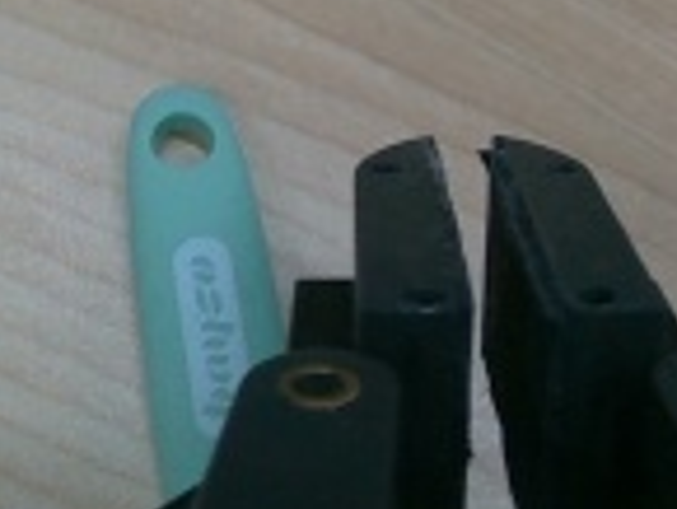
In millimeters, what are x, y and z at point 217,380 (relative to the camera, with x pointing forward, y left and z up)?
(122, 14, -15)

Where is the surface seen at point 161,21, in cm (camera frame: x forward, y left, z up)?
(14.2, 2.5, 3.3)

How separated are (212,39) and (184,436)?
5.6 cm

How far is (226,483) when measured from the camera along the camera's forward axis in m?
0.064

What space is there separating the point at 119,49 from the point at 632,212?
76mm

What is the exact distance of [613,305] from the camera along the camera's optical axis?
76mm

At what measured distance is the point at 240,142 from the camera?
136mm

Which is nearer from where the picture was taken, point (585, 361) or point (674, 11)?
point (585, 361)

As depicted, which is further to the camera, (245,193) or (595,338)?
(245,193)

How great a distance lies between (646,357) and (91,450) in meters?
0.075

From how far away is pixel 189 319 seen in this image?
0.411 feet

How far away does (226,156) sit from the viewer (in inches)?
5.22

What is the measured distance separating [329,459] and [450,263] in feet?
0.075

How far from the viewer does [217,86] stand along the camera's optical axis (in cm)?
14.1

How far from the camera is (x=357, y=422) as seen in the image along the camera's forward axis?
69mm

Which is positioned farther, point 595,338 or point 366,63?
point 366,63

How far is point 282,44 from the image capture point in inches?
5.65

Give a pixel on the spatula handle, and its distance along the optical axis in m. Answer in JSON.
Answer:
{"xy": [198, 277], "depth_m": 0.127}
